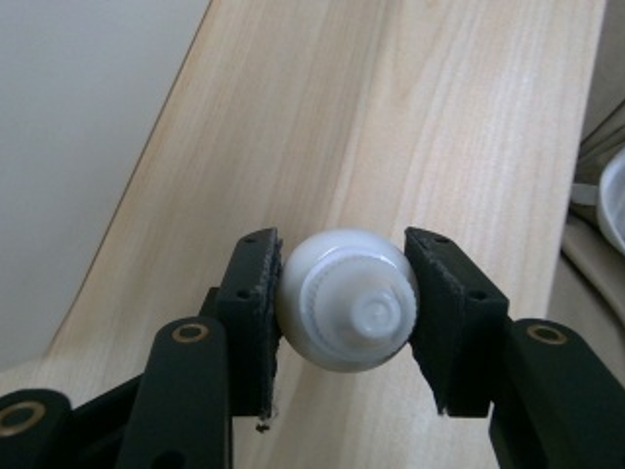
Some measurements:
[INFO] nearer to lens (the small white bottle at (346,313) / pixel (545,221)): the small white bottle at (346,313)
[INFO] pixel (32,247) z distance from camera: 0.110 m
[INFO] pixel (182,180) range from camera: 0.155 m
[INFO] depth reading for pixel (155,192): 0.154 m
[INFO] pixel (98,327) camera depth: 0.146 m
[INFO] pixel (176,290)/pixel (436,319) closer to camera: pixel (436,319)
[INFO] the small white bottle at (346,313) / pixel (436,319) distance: 0.019 m
